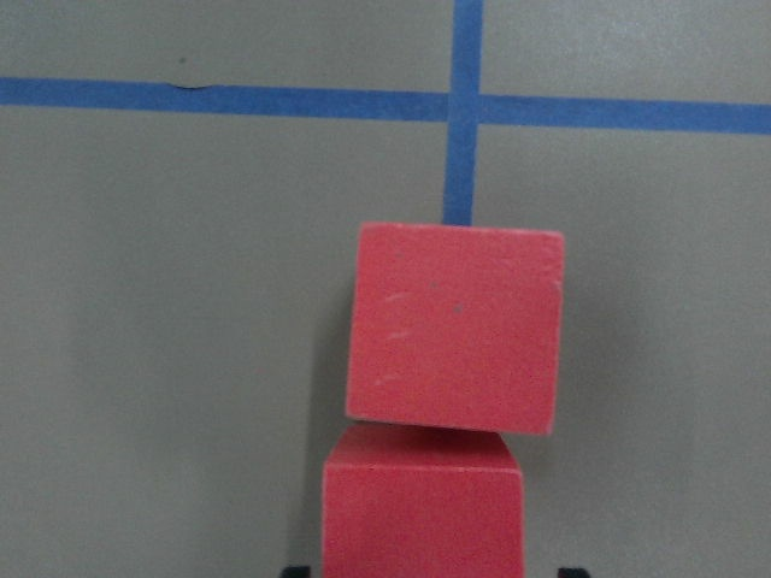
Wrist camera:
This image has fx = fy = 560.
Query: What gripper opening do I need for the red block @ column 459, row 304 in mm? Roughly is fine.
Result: The real width of the red block @ column 459, row 304 is roughly 50 mm.
